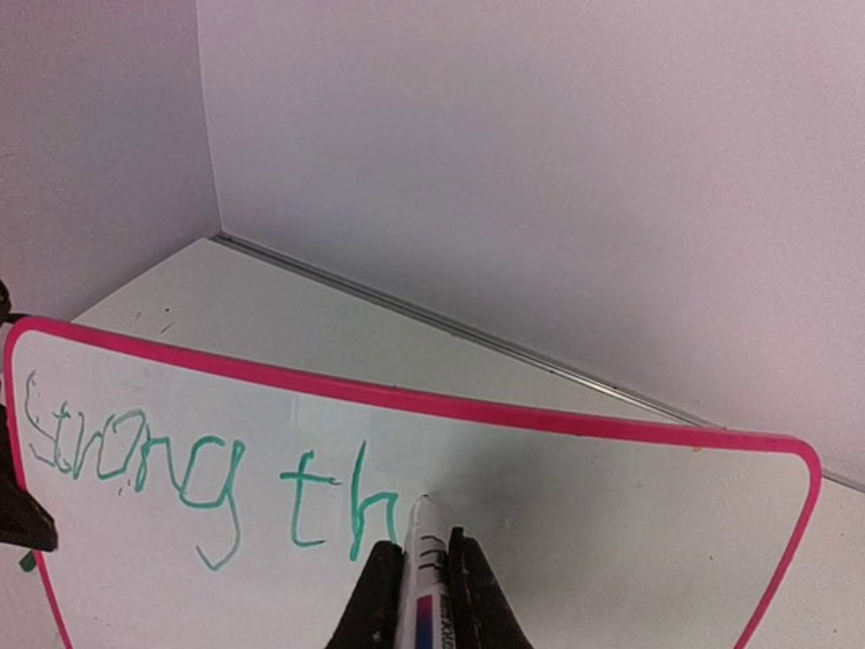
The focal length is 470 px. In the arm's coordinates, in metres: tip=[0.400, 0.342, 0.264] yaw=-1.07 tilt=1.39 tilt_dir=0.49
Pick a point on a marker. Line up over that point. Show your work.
Marker: pixel (425, 625)
Going straight down, the gripper lands at: (432, 559)
Gap right in the picture: about -0.003 m
Gap up in the picture: about -0.022 m
Picture right, in the arm's axes = (cos(yaw), sin(yaw)) = (cos(-1.07), sin(-1.07)) = (0.480, -0.877)
Picture up, in the arm's axes = (-sin(yaw), cos(yaw)) = (0.877, 0.480)
Move = gap right * picture right + gap up * picture up = -0.003 * (0.480, -0.877) + (-0.022) * (0.877, 0.480) = (-0.021, -0.008) m
Goal = tip + move = (0.400, 0.342) + (-0.021, -0.008) = (0.379, 0.334) m
Distance to move = sqrt((-0.021)^2 + (-0.008)^2) = 0.022 m
Already lined up (within 0.02 m)? 0.022 >= 0.02, so no
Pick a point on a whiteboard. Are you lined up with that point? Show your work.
Whiteboard: pixel (626, 533)
Going straight down, the gripper lands at: (432, 559)
Gap right in the picture: about 0.069 m
Gap up in the picture: about 0.024 m
Picture right, in the arm's axes = (cos(yaw), sin(yaw)) = (cos(-1.07), sin(-1.07)) = (0.480, -0.877)
Picture up, in the arm's axes = (-sin(yaw), cos(yaw)) = (0.877, 0.480)
Move = gap right * picture right + gap up * picture up = 0.069 * (0.480, -0.877) + 0.024 * (0.877, 0.480) = (0.054, -0.049) m
Goal = tip + move = (0.400, 0.342) + (0.054, -0.049) = (0.454, 0.293) m
Distance to move = sqrt(0.054^2 + (-0.049)^2) = 0.073 m
Lined up (within 0.02 m)? 0.073 >= 0.02, so no
